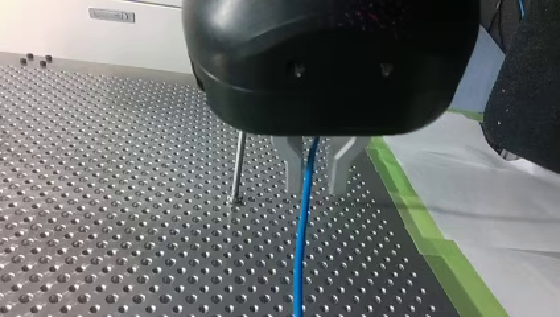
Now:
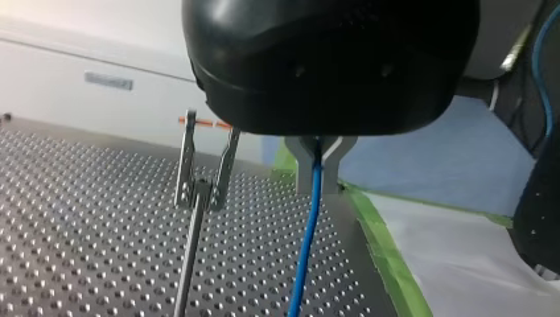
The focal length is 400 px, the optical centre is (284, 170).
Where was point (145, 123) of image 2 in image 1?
[151, 53]
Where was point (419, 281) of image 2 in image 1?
[403, 165]
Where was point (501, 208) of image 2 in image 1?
[475, 105]
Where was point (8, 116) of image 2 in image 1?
[49, 58]
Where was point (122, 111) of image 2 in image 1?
[127, 44]
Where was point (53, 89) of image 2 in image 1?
[60, 27]
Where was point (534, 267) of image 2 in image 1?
[500, 152]
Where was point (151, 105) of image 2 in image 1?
[154, 35]
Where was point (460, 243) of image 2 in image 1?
[438, 136]
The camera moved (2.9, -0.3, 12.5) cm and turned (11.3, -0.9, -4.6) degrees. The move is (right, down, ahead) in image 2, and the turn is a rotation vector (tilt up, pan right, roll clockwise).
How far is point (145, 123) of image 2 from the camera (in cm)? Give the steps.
In image 1: (151, 53)
Lens distortion: small
Corrected for the turn = (151, 53) rotated by (-11.3, 0.9, 4.6) degrees = (169, 126)
Shift in x = 169 - 145 = 24 px
Pixels from centre = 169 - 284 = -115 px
Depth = (focal length * move right - pixels from centre * move ahead) / shift = (400 * 2.9 - (-115) * 12.5) / 24 = (1160 - (-1437.5)) / 24 = 2597.5 / 24 = 108.2 cm
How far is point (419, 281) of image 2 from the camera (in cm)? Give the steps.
In image 1: (403, 165)
Lens distortion: small
Corrected for the turn = (403, 165) rotated by (-11.3, 0.9, 4.6) degrees = (409, 255)
Shift in y = 255 - 281 = -26 px
Pixels from centre = 255 - 170 = 85 px
Depth = (focal length * move down - pixels from centre * move ahead) / shift = (400 * (-0.3) - 85 * 12.5) / (-26) = (-120 - 1062.5) / (-26) = -1182.5 / (-26) = 45.5 cm
